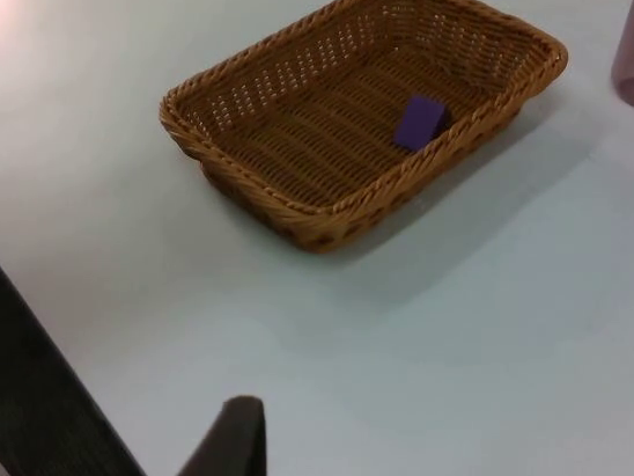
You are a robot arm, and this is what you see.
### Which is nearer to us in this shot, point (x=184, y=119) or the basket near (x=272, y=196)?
Looks like the basket near (x=272, y=196).

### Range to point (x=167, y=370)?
Point (x=167, y=370) sits about 0.44 metres away.

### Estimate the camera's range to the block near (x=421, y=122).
Estimated at 0.56 metres.

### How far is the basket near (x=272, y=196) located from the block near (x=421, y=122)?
About 0.16 metres apart.

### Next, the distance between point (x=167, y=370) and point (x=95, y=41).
I'd say 0.40 metres.

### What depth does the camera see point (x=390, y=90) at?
Maybe 0.63 metres.

